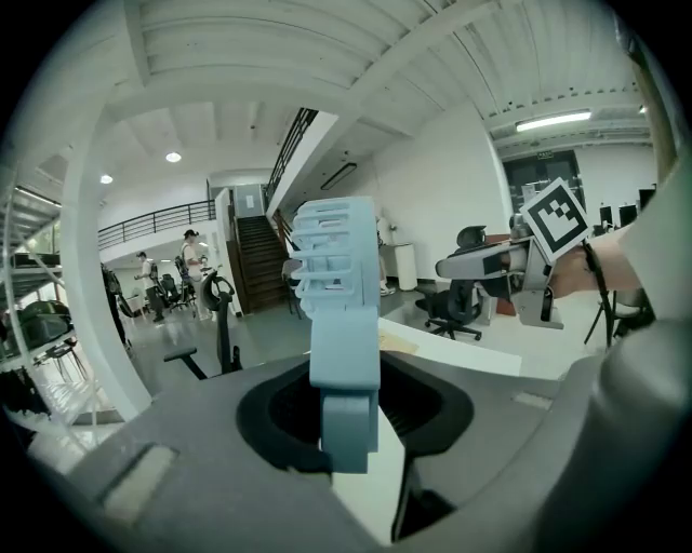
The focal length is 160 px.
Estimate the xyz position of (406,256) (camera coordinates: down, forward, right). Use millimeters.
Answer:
(-220, 2392, 858)

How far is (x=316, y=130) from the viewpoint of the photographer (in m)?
1.905

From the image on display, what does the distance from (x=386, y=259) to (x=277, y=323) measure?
7.447 ft

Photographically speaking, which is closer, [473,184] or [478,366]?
[478,366]

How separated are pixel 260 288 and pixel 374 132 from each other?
3.582m

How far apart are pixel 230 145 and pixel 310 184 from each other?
433.4 centimetres

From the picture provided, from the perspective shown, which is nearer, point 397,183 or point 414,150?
point 414,150

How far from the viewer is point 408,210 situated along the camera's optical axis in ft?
8.495

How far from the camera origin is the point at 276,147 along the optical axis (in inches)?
215.07

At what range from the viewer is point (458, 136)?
1.580 metres

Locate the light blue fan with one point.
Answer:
(342, 312)

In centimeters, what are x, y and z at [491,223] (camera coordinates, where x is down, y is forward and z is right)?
(-61.8, 165.9, 182.5)

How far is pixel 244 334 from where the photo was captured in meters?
1.855

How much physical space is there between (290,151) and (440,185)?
3.243 m

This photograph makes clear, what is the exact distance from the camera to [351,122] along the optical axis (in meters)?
1.599

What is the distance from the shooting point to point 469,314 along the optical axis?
1.201 m

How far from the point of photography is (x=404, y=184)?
2498mm

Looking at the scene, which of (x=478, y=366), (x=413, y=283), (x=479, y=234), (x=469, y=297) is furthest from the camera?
(x=413, y=283)
